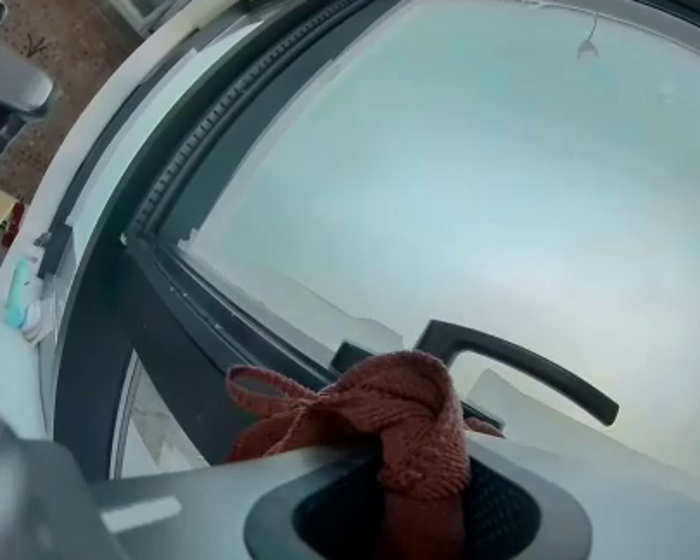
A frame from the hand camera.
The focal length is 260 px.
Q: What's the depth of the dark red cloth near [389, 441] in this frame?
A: ~2.7 inches
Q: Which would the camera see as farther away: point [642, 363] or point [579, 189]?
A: Point [579, 189]
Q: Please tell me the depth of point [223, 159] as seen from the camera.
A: ~14.8 inches
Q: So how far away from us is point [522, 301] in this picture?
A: ~6.4 inches
